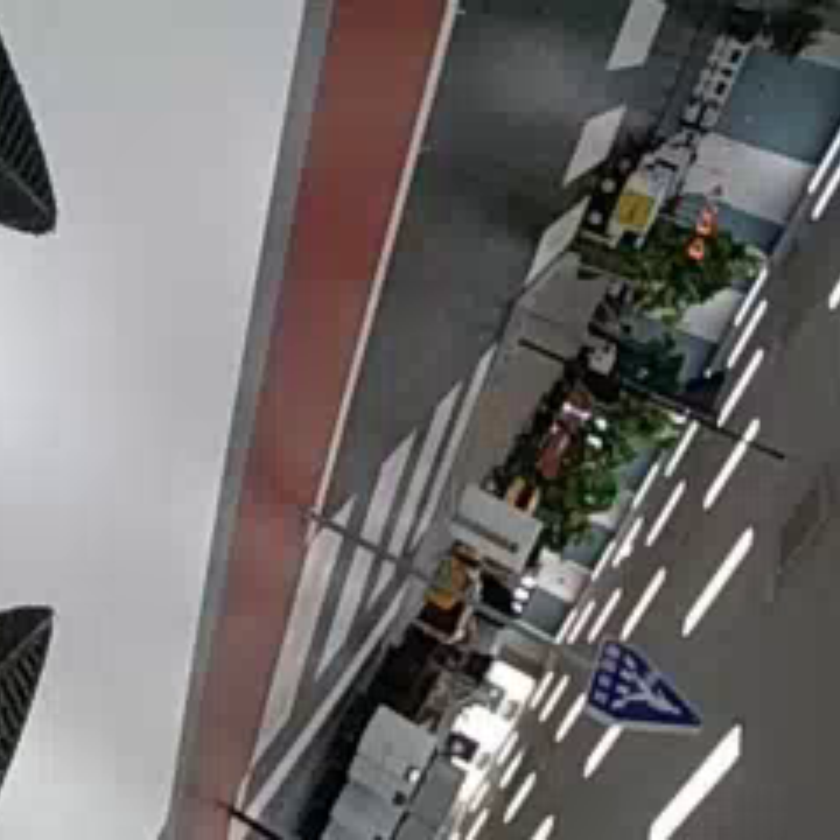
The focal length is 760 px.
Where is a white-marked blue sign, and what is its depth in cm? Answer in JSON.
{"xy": [638, 701], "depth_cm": 325.9}
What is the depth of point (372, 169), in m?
2.751
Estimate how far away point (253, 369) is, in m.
2.561
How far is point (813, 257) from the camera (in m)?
9.162
